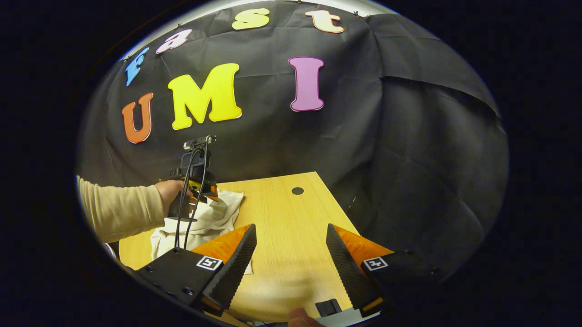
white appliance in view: No.
pixel of the bunched garment: 218,214
depth to pixel 238,127: 59.1cm.
pixel 222,106 → pixel 302,85 length: 36.1cm.
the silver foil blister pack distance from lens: Not in frame.
